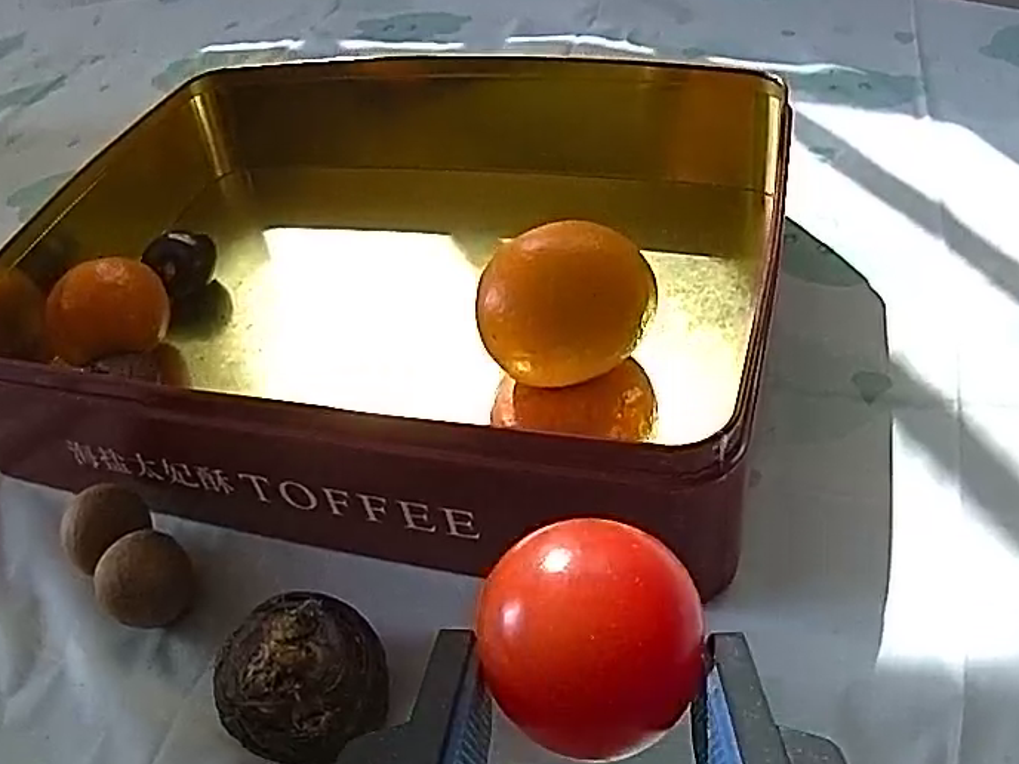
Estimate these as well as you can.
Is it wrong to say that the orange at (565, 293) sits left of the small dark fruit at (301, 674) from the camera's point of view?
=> yes
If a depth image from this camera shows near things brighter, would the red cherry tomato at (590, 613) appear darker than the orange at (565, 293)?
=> no
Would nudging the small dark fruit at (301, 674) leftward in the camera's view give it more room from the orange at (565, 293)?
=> yes
